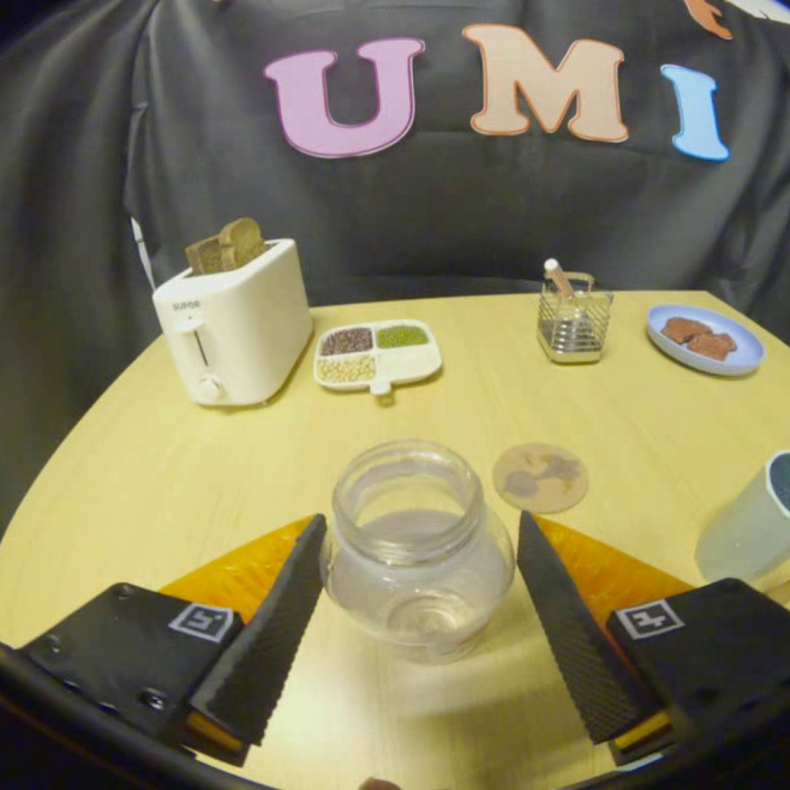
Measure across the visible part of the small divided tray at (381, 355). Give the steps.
Actual size ~ 14.6 cm
Edge pixels: (313, 366), (440, 351)
Apparent size = sqrt((440 - 313)**2 + (366 - 351)**2) = 128 px
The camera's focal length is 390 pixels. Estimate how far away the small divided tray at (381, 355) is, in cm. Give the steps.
Depth = focal length * actual size / apparent size = 390 * 14.6 / 128 = 44.5 cm
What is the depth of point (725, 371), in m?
0.43
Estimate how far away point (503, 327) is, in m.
0.53
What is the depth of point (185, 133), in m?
0.48
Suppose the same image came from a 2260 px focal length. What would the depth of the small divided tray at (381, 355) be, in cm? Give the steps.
Depth = focal length * actual size / apparent size = 2260 * 14.6 / 128 = 257.8 cm
